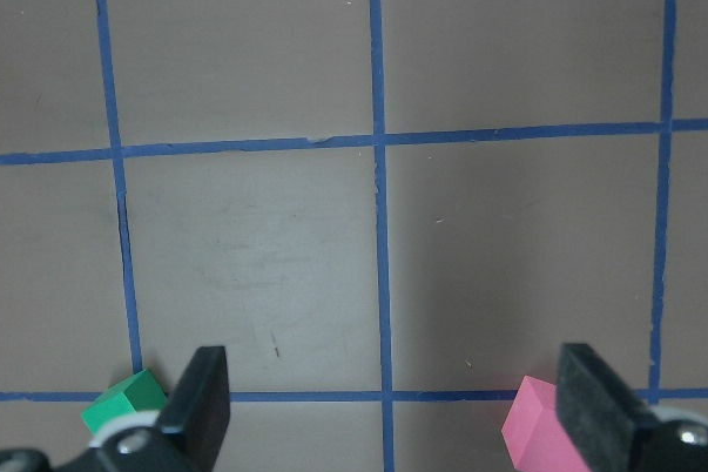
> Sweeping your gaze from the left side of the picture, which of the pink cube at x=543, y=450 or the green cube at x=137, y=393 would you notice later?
the pink cube
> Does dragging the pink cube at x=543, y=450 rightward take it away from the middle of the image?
yes
